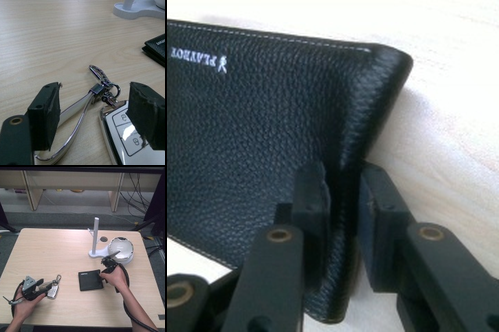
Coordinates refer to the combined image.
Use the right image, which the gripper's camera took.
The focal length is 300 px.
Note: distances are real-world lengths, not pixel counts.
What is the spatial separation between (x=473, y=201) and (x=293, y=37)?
85mm

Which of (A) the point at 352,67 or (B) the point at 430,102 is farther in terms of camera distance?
(B) the point at 430,102

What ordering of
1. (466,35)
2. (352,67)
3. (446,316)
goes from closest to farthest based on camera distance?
(446,316)
(352,67)
(466,35)

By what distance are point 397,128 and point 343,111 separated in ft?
0.124

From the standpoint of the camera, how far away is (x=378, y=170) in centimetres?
9.3

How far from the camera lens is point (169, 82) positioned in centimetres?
12.0

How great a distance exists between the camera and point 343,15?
0.124 meters

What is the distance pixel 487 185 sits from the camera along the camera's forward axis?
0.112m

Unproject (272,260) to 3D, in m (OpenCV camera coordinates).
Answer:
(-0.012, 0.019, 0.061)

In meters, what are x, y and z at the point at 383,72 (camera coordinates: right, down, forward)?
(0.014, -0.026, 0.085)

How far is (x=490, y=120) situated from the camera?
0.363ft

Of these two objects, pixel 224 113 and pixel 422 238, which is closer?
pixel 422 238

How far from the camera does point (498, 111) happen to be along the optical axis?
0.110 metres

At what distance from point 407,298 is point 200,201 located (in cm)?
8.6

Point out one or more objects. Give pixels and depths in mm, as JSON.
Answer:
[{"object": "black leather wallet", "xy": [245, 130], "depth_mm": 103}]

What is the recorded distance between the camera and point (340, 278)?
0.312 feet

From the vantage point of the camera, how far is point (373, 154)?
0.402 feet

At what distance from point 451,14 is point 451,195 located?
6.7 centimetres
